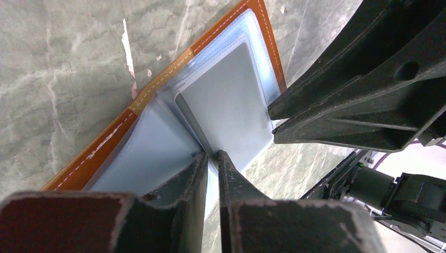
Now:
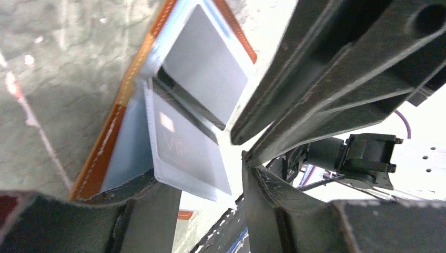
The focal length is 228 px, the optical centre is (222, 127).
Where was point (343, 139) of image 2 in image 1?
[394, 177]
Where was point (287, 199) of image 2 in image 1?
on the gripper
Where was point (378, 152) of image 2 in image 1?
[437, 199]
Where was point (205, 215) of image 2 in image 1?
hidden
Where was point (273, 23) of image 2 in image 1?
hidden
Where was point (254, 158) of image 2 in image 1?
moved
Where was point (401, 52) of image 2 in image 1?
moved
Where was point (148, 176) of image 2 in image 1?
on the gripper
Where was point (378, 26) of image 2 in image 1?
moved
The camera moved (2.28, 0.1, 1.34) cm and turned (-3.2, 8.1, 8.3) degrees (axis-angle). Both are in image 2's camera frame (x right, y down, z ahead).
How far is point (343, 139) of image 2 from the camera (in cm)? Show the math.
In image 1: (394, 177)
Lens distortion: small
Corrected for the turn = (394, 177) rotated by (3.2, -8.1, -8.3) degrees = (351, 139)
Shift in x = 351 - 343 = 8 px, too small to triangulate
Estimated depth ≈ 42.6 cm
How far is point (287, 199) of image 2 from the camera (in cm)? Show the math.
In image 1: it moves with the camera, so can't triangulate
Estimated depth ≈ 7.2 cm
